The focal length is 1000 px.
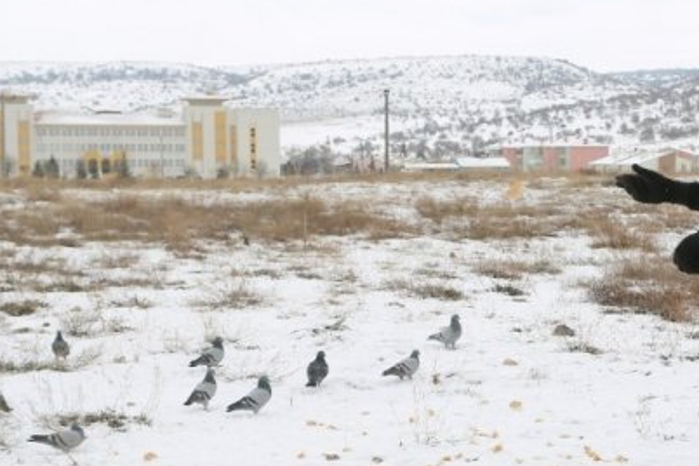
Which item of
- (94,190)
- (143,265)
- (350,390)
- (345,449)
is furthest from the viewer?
(94,190)

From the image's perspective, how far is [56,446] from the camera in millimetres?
6240

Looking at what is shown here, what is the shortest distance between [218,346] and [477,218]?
14851 mm

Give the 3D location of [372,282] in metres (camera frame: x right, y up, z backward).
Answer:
(0.33, -0.69, -13.76)

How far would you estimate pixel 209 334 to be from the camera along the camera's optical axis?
1007cm

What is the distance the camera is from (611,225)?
20259 millimetres

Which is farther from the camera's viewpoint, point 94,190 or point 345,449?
point 94,190

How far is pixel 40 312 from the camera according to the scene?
1165 centimetres

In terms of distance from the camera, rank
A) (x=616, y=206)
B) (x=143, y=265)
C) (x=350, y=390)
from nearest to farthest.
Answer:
(x=350, y=390) < (x=143, y=265) < (x=616, y=206)

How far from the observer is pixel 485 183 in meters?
37.3

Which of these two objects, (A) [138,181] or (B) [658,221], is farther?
(A) [138,181]

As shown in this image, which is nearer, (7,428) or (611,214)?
(7,428)

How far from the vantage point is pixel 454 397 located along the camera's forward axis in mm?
7668

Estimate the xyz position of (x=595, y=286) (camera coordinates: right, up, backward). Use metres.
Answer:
(3.10, -0.66, -12.37)

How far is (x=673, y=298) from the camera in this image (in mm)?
11257

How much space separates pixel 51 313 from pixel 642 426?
733cm

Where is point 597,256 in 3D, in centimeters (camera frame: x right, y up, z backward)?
(410, -38, -1623)

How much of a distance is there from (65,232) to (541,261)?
1051 cm

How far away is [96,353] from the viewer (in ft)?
29.9

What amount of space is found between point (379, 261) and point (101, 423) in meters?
9.38

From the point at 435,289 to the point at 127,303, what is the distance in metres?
3.79

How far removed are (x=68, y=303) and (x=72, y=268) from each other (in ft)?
10.3

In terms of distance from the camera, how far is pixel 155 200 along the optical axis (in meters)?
28.4
